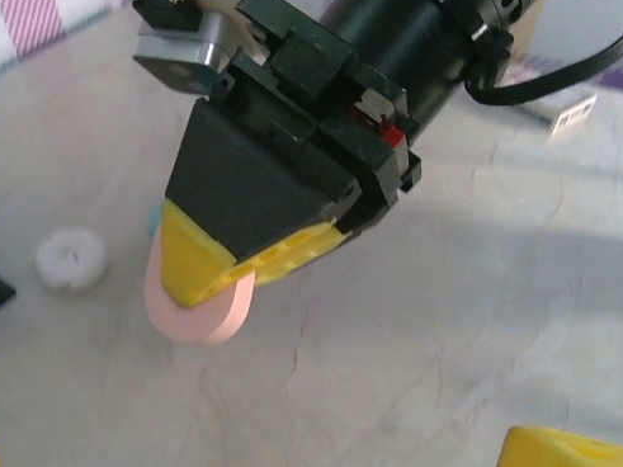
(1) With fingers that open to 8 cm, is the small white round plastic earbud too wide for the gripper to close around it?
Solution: nope
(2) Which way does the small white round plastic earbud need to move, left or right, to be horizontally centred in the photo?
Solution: right
